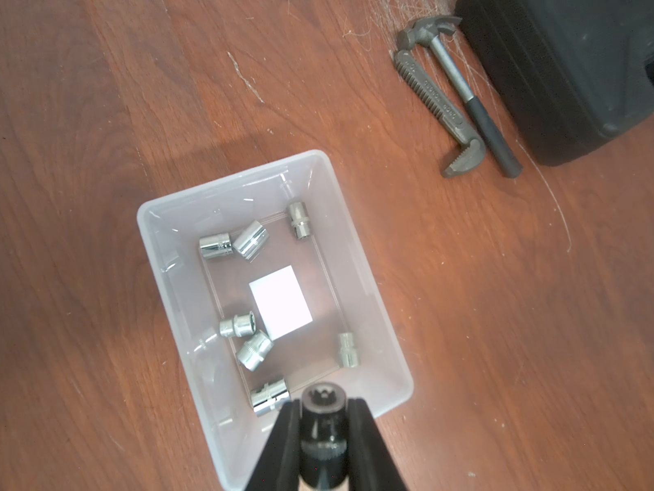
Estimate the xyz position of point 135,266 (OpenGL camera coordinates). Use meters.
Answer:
(-0.147, -0.016, -0.209)

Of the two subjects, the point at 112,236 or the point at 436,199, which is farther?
the point at 436,199

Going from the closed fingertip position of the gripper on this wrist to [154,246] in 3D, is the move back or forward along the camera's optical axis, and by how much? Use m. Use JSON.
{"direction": "forward", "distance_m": 0.055}

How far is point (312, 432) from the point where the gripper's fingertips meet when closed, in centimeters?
2.2

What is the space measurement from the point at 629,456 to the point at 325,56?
1.498 feet

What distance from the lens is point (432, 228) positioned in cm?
25.6

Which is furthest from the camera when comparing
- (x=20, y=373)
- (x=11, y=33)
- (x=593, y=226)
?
(x=593, y=226)

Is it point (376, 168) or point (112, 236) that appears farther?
point (376, 168)

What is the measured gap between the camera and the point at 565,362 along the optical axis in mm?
257

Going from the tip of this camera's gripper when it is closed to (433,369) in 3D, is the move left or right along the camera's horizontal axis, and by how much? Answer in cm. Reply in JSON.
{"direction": "right", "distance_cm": 9.2}

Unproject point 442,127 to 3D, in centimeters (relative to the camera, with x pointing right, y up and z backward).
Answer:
(11.5, 11.0, -27.6)

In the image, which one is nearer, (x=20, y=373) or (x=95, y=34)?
(x=20, y=373)

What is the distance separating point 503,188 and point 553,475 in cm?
24.6

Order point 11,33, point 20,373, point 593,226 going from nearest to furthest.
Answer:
point 20,373
point 11,33
point 593,226

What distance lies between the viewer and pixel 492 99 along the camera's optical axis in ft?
0.95

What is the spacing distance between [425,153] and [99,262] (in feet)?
0.95

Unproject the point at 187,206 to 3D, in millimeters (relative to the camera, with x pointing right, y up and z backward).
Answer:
(-83, 22, -164)

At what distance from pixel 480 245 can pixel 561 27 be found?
0.589 ft

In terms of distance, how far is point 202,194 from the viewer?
0.16m

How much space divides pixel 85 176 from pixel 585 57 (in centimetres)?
41.5

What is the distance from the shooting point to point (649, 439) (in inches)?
10.27

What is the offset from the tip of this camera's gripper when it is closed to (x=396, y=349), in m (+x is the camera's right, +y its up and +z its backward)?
(0.041, -0.005, -0.066)

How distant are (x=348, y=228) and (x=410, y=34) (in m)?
0.22

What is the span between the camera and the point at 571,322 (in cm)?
26.4

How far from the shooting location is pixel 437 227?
25.7 centimetres

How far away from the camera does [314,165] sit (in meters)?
0.18

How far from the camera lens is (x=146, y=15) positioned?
0.827 ft
